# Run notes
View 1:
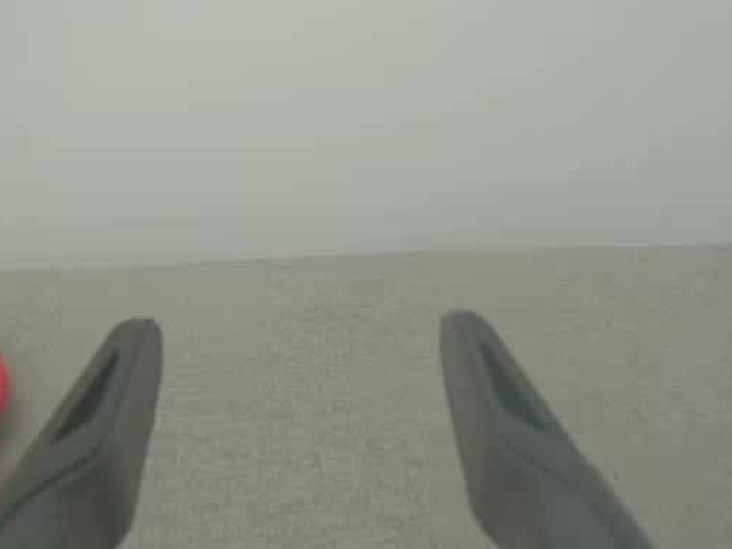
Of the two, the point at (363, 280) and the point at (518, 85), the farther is the point at (518, 85).
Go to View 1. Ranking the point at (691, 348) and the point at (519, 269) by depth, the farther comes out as the point at (519, 269).
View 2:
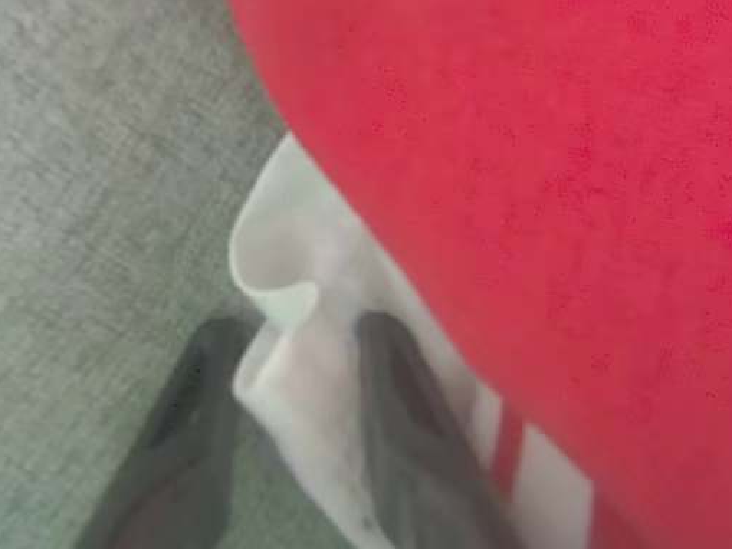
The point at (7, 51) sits 0.086 m from the camera.
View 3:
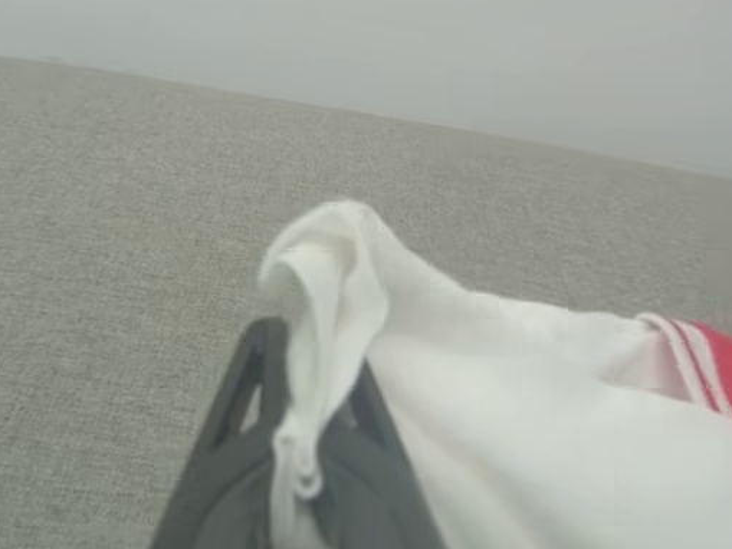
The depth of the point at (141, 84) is 0.434 m.
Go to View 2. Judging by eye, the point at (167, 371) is 0.089 m from the camera.
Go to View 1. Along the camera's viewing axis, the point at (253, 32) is 0.545 m out.
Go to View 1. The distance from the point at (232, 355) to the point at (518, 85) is 0.368 m.
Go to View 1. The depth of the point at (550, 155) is 0.624 m.
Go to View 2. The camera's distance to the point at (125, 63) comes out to 0.088 m.
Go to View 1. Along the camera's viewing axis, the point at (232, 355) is 0.346 m out.
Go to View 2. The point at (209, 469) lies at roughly 0.075 m from the camera.
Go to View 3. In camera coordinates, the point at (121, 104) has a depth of 0.404 m.
